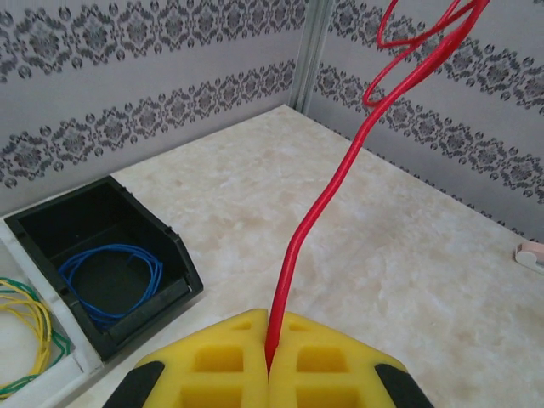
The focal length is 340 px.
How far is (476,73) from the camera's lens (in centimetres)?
56.3

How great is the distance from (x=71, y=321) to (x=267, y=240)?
26.2 cm

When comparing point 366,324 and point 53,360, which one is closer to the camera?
point 53,360

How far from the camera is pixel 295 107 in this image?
81.9cm

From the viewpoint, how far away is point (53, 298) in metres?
0.292

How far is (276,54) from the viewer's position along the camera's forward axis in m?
0.689

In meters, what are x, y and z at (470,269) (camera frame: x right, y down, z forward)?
(0.305, 0.093, 0.495)

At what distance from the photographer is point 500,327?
426 mm

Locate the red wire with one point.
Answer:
(315, 212)

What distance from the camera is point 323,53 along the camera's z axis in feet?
2.410

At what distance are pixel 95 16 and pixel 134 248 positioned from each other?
11.40 inches

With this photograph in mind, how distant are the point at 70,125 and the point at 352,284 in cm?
43.8

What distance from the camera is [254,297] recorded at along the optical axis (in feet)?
1.345

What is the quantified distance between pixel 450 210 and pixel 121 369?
0.562 metres

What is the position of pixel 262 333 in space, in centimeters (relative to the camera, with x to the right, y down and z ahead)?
(-0.1, 3.0, 7.8)

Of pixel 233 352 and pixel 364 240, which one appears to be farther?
pixel 364 240

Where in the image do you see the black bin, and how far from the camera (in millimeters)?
(162, 242), 376 millimeters

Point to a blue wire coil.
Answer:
[111, 276]

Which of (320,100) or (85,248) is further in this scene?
(320,100)

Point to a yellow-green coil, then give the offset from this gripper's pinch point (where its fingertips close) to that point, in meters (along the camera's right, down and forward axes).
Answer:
[25, 319], offset (-0.253, 0.083, 0.252)

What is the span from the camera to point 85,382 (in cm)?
31.6
